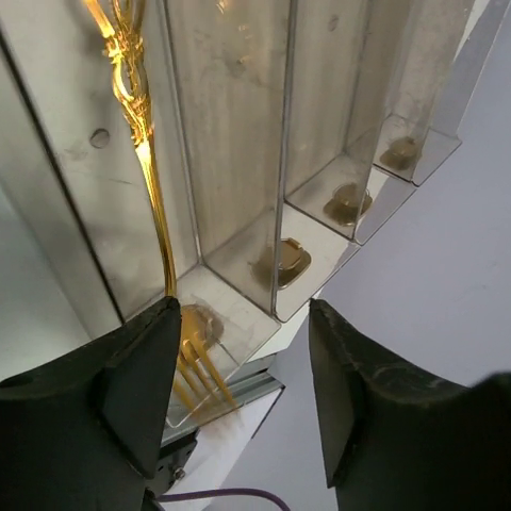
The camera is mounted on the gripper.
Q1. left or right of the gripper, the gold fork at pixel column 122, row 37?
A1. Compared with the jaws, the gold fork at pixel column 122, row 37 is off to the left.

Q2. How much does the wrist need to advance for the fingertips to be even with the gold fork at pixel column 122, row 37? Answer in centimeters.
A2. The gripper's remaining advance to be level with the gold fork at pixel column 122, row 37 is 6 centimeters.

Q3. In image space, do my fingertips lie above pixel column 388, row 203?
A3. No.

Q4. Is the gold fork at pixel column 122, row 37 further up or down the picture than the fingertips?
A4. The gold fork at pixel column 122, row 37 is further up in the picture.

